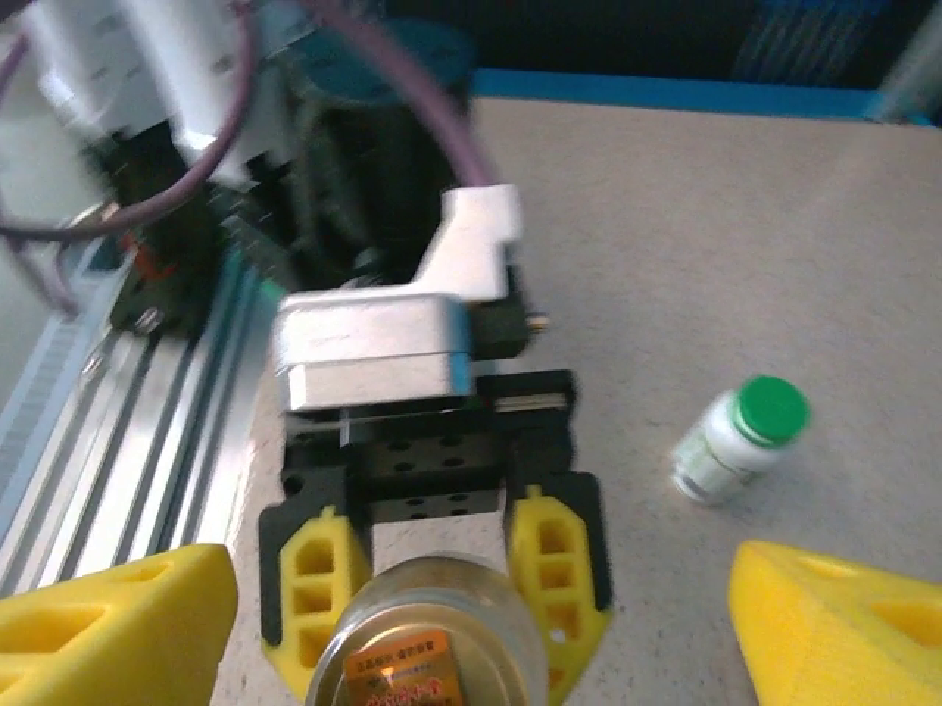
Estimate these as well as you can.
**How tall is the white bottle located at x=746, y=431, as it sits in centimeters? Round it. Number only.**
11

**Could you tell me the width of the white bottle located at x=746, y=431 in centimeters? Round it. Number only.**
5

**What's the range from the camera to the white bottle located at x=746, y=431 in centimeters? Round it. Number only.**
32

